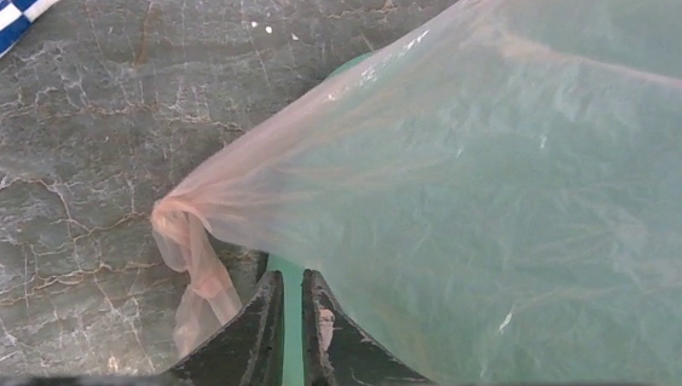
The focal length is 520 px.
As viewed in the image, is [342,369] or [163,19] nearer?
[342,369]

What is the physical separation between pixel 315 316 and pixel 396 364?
0.027 metres

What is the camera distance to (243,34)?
0.722ft

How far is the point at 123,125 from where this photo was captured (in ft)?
0.622

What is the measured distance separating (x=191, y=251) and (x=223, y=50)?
83 millimetres

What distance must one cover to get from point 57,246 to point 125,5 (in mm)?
91

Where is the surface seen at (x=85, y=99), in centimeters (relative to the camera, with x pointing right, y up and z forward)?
(-9.1, 3.3, 18.0)

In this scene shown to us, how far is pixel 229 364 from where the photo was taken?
3.22 inches

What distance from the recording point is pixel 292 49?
0.236 m

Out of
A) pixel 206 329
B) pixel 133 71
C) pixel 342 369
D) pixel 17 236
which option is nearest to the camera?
pixel 342 369

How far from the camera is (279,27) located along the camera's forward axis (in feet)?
0.761

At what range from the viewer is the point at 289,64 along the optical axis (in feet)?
0.773

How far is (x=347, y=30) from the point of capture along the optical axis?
256 millimetres

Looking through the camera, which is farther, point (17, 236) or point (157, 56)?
point (157, 56)

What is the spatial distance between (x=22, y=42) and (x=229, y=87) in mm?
77

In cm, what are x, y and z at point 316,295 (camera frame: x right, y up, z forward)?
(-0.6, -2.4, 12.2)

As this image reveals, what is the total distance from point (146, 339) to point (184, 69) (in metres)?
0.107

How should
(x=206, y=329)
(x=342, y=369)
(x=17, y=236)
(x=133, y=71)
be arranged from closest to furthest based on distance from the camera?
(x=342, y=369)
(x=17, y=236)
(x=133, y=71)
(x=206, y=329)

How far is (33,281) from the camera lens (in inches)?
6.72

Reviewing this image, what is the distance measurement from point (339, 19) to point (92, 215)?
14.4 cm

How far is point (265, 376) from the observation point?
8.0 centimetres

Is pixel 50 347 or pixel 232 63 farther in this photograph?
pixel 232 63

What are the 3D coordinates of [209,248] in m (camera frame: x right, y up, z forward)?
(-0.055, -0.023, 0.212)
